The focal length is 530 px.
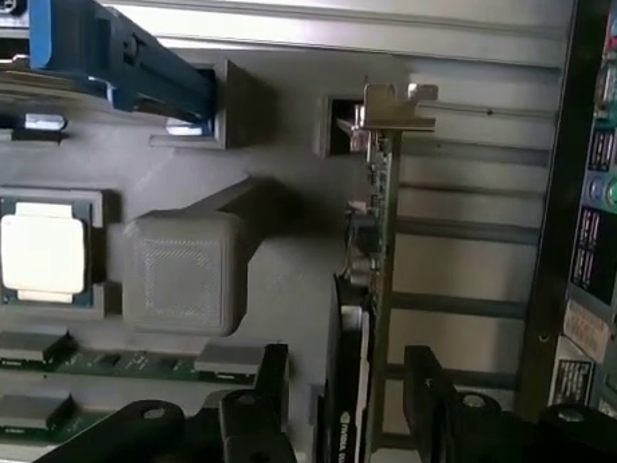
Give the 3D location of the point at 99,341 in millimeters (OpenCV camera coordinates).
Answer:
(-110, 58, 278)

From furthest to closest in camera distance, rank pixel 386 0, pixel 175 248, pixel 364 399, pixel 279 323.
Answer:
pixel 279 323, pixel 386 0, pixel 364 399, pixel 175 248

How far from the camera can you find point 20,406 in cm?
27.2

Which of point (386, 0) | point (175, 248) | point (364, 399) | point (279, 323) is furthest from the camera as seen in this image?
point (279, 323)

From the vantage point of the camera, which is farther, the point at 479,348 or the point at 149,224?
the point at 479,348

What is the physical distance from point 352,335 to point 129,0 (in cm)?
19.6

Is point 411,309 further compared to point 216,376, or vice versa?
point 411,309

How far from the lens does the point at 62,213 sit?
0.255 meters

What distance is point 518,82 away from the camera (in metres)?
0.254

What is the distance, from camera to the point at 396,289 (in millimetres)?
275

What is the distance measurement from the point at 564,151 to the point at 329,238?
0.382 feet

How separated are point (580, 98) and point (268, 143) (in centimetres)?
14.5

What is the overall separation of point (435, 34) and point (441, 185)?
0.074 m

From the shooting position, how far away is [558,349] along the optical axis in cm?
25.6

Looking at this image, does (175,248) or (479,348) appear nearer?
(175,248)

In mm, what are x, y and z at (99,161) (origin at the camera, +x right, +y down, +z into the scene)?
(-105, -35, 262)

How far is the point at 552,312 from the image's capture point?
0.831ft

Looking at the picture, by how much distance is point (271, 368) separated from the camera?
13.1 centimetres

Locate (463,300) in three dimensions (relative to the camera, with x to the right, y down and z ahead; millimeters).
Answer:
(80, 35, 273)

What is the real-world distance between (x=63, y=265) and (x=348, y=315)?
14.9 centimetres

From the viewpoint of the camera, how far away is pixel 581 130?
0.237m

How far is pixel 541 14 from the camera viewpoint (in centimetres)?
24.8

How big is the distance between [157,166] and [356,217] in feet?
0.367
